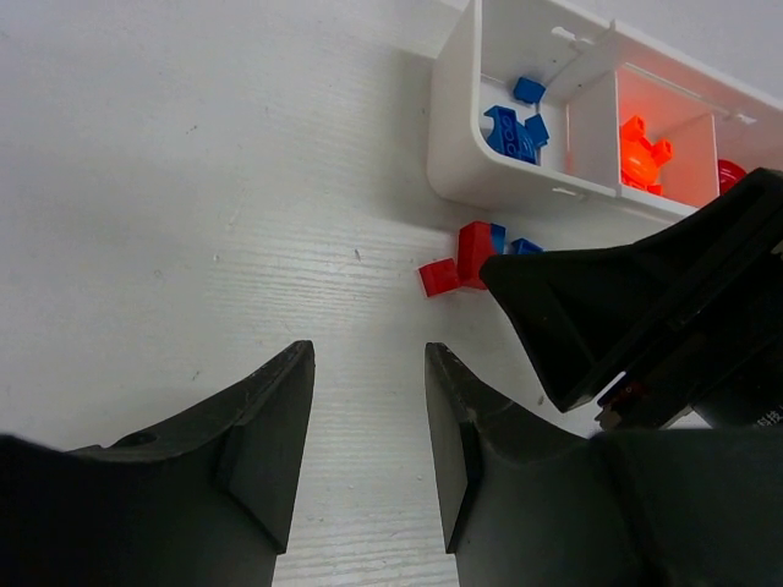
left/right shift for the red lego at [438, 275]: right 28 millimetres
